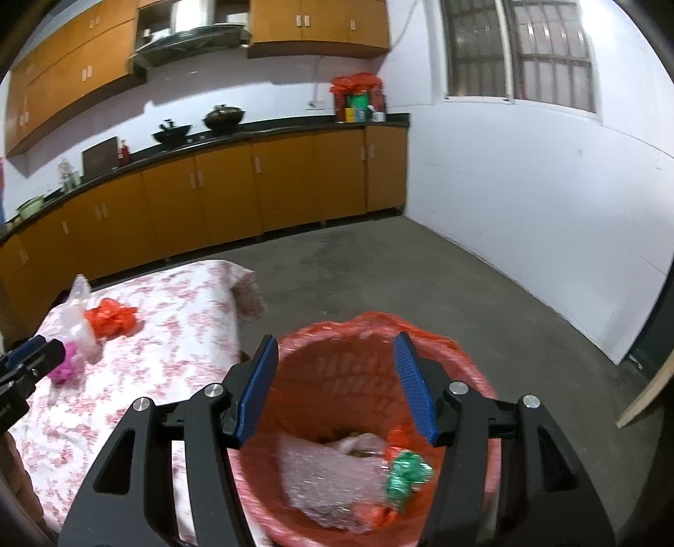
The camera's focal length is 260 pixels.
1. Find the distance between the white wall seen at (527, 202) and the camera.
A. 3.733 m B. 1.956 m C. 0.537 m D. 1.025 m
D. 1.025 m
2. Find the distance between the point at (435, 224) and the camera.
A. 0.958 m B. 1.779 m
B. 1.779 m
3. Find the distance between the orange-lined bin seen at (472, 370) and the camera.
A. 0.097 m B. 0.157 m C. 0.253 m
C. 0.253 m
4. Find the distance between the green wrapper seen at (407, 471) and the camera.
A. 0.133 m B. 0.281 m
B. 0.281 m
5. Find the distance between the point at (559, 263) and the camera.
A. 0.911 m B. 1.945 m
A. 0.911 m
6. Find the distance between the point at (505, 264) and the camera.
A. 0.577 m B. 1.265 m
B. 1.265 m
